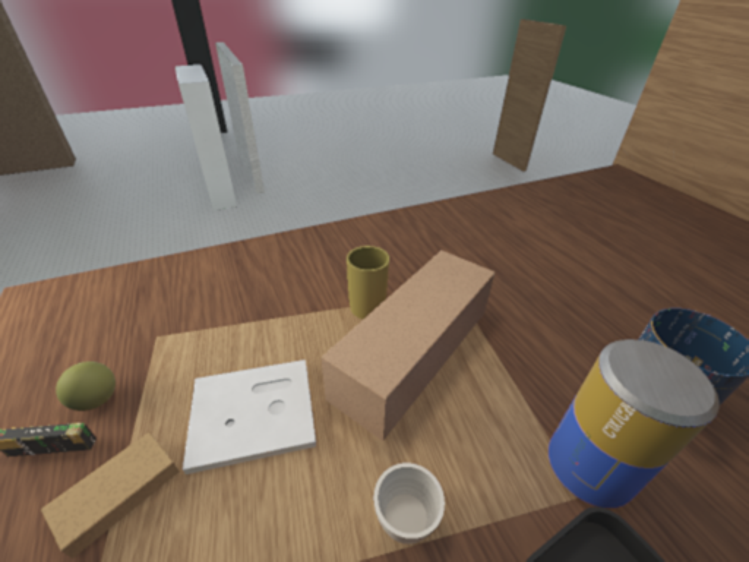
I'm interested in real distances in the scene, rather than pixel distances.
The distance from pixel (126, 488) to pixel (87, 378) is 4.2 inches.
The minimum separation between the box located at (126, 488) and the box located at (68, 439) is 1.3 inches.
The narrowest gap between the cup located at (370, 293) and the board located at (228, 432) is 3.4 inches.
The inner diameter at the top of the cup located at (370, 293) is 1.7 inches.
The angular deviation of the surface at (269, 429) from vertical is 90 deg.
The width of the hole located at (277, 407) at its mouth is 0.6 inches.
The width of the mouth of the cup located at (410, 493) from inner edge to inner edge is 1.7 inches.
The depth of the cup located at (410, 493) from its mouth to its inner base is 1.2 inches.
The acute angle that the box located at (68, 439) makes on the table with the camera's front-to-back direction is 83 deg.
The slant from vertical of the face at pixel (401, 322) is 90 deg.
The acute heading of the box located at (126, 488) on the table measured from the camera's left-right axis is 50 deg.
